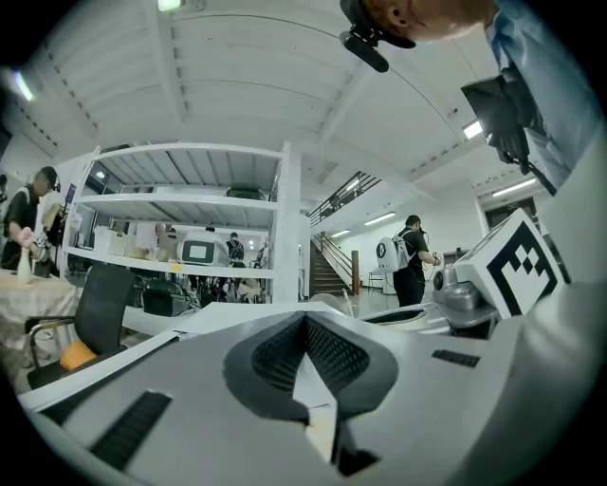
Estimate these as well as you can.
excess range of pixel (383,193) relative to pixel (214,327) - 291 cm
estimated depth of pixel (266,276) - 78 cm
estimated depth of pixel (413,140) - 153 cm
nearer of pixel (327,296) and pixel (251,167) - Pixel (251,167)
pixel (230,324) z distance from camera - 29 cm
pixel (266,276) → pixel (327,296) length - 78 cm
